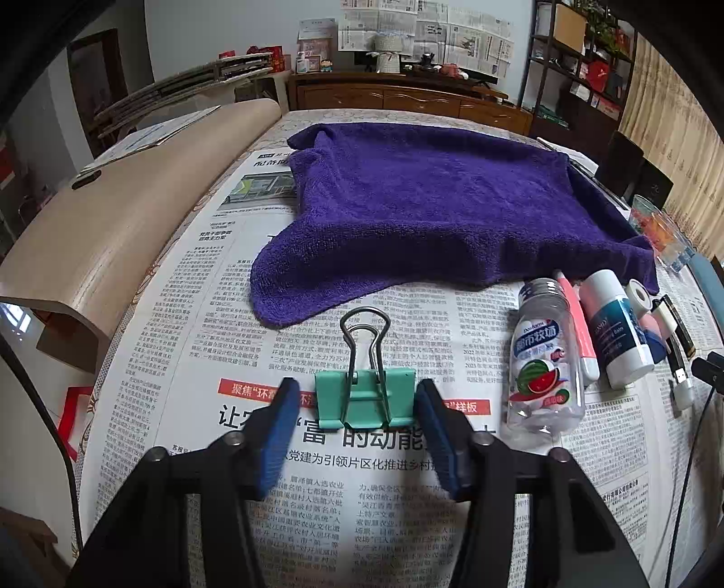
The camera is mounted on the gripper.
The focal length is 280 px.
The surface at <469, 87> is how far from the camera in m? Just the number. 1.356
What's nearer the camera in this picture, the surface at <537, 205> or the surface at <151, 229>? surface at <151, 229>
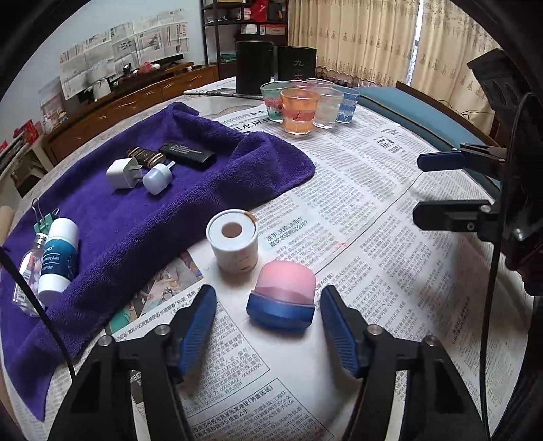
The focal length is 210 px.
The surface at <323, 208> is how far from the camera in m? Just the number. 0.165
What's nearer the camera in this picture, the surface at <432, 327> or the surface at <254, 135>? surface at <432, 327>
